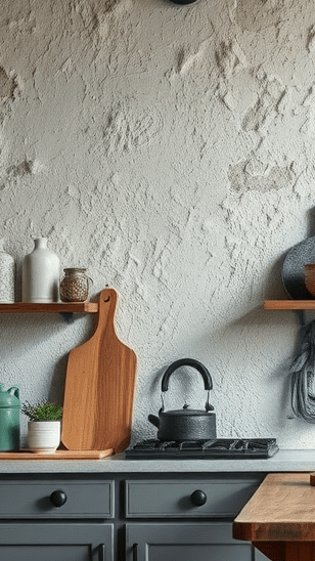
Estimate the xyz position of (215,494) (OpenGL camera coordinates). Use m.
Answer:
(0.22, -0.81, -4.12)

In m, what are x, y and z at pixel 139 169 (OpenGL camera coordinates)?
(-0.08, 0.48, -4.83)

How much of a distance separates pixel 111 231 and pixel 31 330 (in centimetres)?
56

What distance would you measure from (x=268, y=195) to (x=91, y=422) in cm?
124

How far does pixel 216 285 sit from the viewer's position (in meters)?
4.76

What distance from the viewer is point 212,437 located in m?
4.44

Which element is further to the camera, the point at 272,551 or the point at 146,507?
the point at 146,507

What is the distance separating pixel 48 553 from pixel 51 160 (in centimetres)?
171

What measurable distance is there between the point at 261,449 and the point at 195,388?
58cm

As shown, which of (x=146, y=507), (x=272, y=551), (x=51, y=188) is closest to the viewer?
(x=272, y=551)

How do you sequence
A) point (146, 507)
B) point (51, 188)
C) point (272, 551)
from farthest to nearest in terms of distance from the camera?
point (51, 188)
point (146, 507)
point (272, 551)

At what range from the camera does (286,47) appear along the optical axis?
4785 millimetres

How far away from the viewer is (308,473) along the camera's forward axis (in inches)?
158

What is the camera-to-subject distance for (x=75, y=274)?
462 centimetres

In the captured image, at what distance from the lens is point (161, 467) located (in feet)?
13.5

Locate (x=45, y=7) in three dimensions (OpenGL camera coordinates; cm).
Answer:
(-49, 119, -493)

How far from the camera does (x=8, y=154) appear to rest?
16.1 feet

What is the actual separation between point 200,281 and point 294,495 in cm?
162

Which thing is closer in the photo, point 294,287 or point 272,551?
point 272,551

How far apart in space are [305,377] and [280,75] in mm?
1301

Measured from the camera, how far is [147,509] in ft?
13.6

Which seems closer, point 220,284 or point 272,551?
point 272,551

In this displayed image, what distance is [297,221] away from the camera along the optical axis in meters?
4.73
